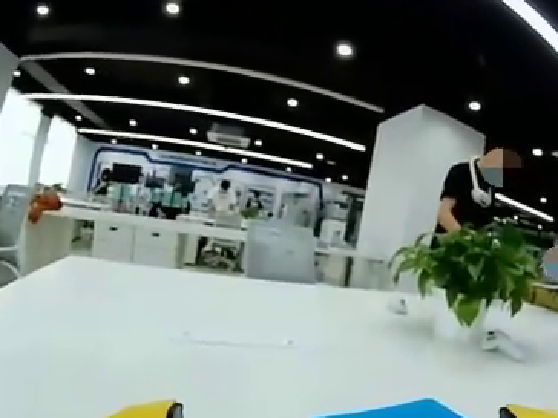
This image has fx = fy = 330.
point (111, 62) vs point (321, 310) closest: point (321, 310)
point (301, 351) distance to camera: 55.5 centimetres
point (108, 311) depth: 57.5 centimetres
point (164, 196) depth value: 496.6 centimetres
